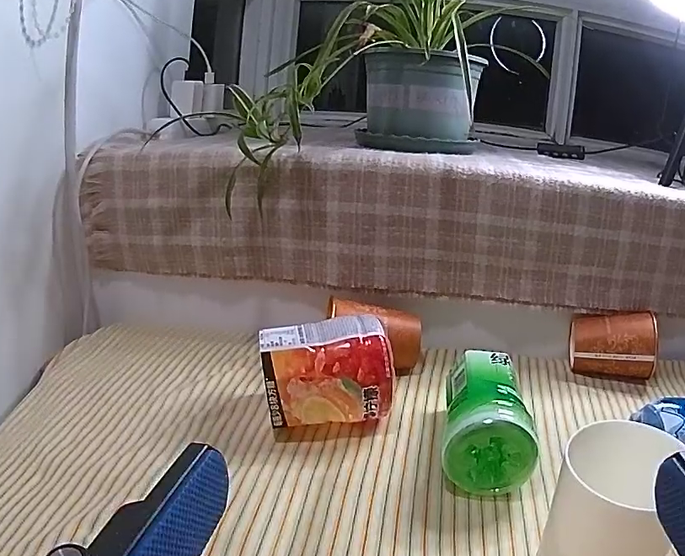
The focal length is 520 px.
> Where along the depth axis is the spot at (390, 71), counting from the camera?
55.0 cm
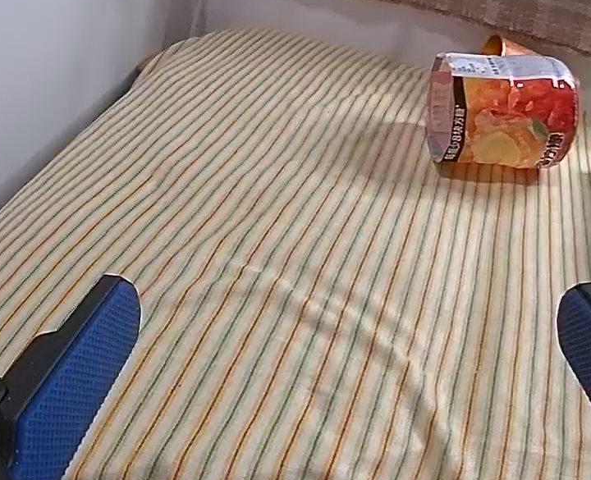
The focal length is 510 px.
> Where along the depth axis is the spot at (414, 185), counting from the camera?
33.0 cm
